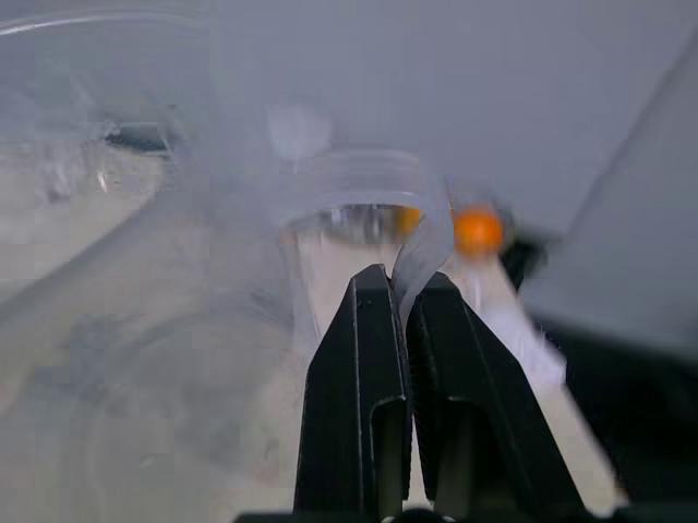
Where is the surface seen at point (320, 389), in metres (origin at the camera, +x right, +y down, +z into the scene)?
(-0.004, 0.018, 0.061)

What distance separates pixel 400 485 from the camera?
63 millimetres

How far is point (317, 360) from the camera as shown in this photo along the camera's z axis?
0.065m

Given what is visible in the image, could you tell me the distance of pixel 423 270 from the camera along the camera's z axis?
3.07 inches

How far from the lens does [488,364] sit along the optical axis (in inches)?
2.52

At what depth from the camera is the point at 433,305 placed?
7.2 cm

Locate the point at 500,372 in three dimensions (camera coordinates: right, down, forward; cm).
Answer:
(2.3, 1.6, 6.3)

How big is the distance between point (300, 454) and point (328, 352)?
1.5 centimetres

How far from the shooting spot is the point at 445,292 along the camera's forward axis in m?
0.075

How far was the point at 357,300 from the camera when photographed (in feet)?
0.246

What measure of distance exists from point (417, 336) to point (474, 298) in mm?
432

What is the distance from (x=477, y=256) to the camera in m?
0.543

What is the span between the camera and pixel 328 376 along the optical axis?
0.063 m

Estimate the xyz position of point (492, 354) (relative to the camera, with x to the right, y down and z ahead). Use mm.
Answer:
(22, 14, 66)
